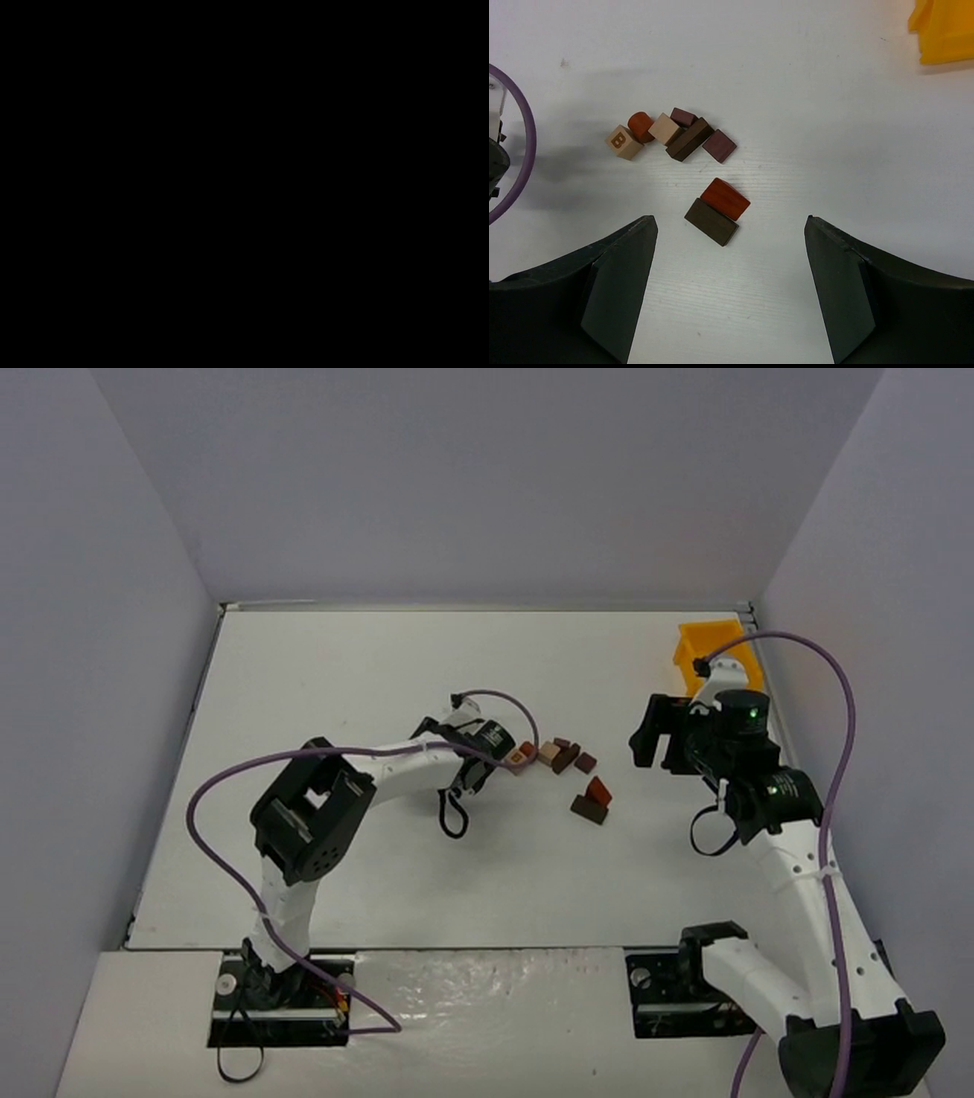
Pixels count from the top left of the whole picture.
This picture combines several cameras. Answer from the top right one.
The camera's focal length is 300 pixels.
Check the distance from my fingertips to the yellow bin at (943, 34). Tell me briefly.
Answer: Roughly 0.298 meters.
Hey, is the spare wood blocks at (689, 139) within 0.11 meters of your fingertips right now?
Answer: no
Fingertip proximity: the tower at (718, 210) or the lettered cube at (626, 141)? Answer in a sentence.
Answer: The tower is nearer.
